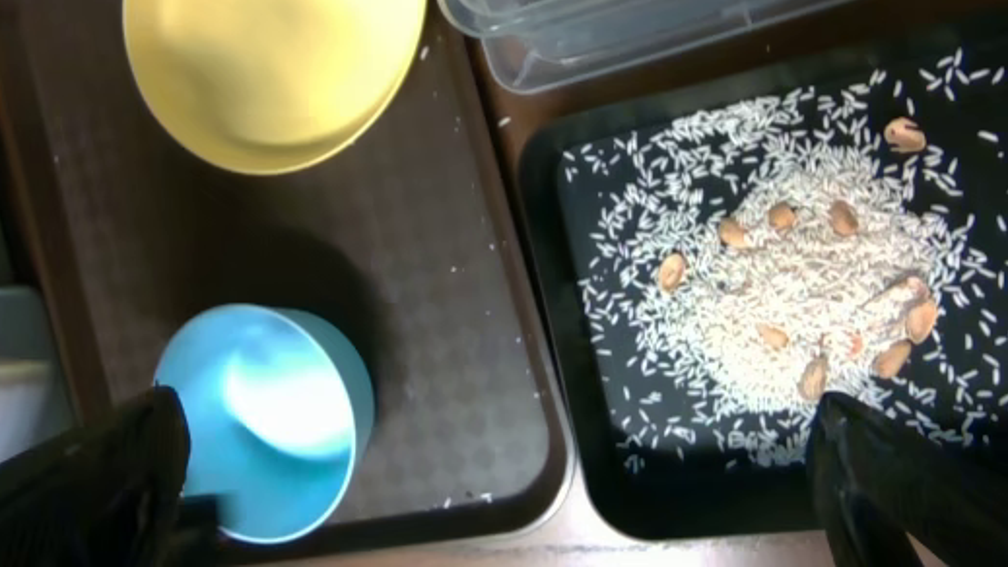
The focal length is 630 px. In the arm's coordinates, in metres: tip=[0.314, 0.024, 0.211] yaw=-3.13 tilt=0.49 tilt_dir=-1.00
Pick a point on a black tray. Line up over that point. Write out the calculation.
Black tray: pixel (696, 498)
Going straight down, the gripper lands at: (617, 281)
Offset right in the image ≈ 0.038 m
Offset up in the image ≈ -0.100 m
Image right, in the arm's axes = (cos(yaw), sin(yaw)) = (cos(-3.13), sin(-3.13)) = (-1.000, -0.012)
Image up, in the arm's axes = (-sin(yaw), cos(yaw)) = (0.012, -1.000)
Move = offset right × image right + offset up × image up = 0.038 × (-1.000, -0.012) + (-0.100) × (0.012, -1.000) = (-0.039, 0.100) m
Target = tip + move = (0.314, 0.024) + (-0.039, 0.100) = (0.275, 0.124) m
Length of the move = √((-0.039)² + 0.100²) = 0.107 m
Already lined up (within 0.02 m)? 0.107 ≥ 0.02, so no
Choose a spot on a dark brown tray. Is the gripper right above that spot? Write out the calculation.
Dark brown tray: pixel (368, 239)
Going straight down, the gripper lands at: (617, 281)
Offset right in the image ≈ -0.132 m
Offset up in the image ≈ 0.018 m
Image right, in the arm's axes = (cos(yaw), sin(yaw)) = (cos(-3.13), sin(-3.13)) = (-1.000, -0.012)
Image up, in the arm's axes = (-sin(yaw), cos(yaw)) = (0.012, -1.000)
Move = offset right × image right + offset up × image up = -0.132 × (-1.000, -0.012) + 0.018 × (0.012, -1.000) = (0.132, -0.016) m
Target = tip + move = (0.314, 0.024) + (0.132, -0.016) = (0.446, 0.008) m
Length of the move = √(0.132² + (-0.016)²) = 0.133 m
Lined up (within 0.02 m)? 0.133 ≥ 0.02, so no
